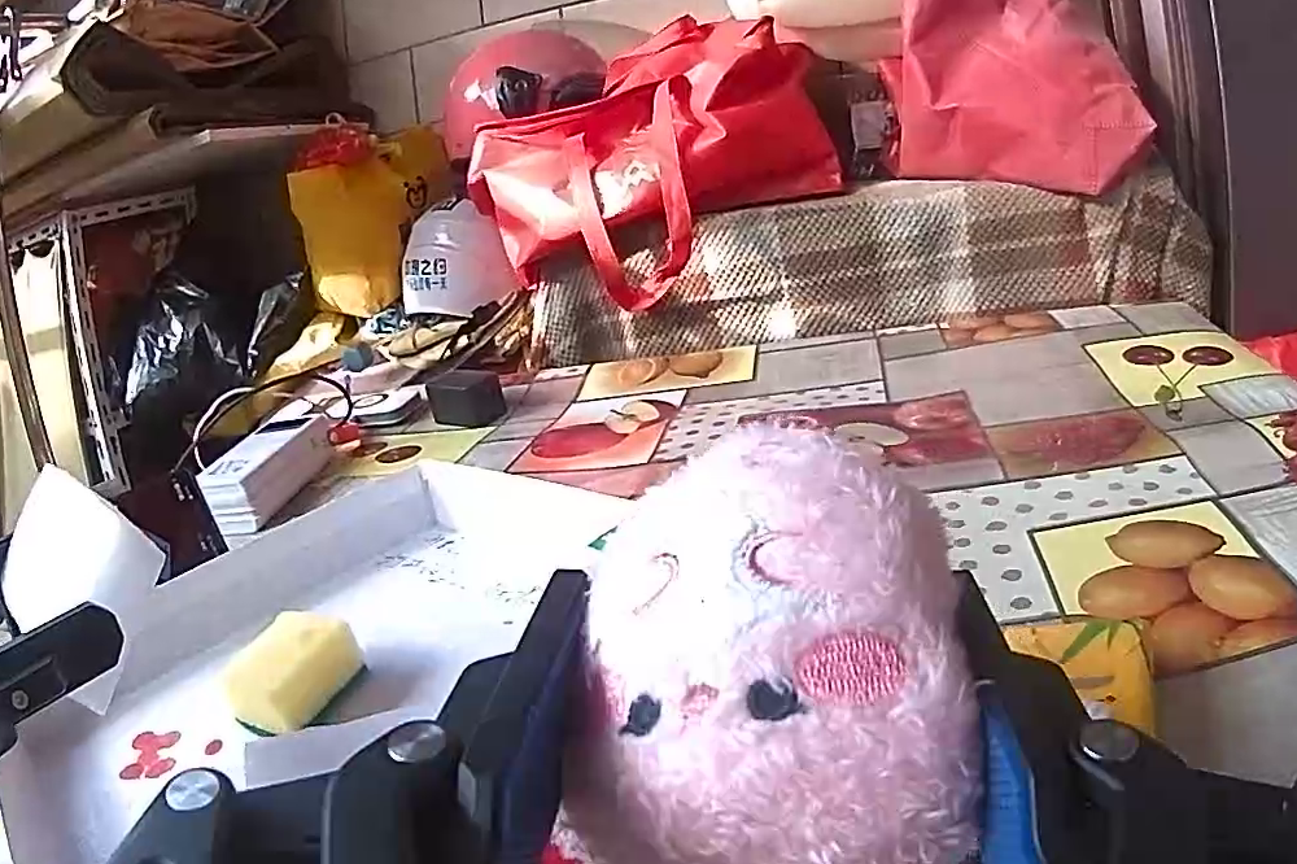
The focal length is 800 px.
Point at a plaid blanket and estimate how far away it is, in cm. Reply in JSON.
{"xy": [883, 254], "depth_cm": 81.8}
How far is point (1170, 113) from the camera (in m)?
0.800
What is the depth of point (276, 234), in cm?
113.6
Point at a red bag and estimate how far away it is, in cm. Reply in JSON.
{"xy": [703, 120], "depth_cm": 79.5}
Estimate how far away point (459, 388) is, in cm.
65.6
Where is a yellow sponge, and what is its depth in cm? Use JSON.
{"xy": [300, 664], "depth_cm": 27.0}
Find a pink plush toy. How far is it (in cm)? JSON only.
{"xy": [774, 740], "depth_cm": 8.3}
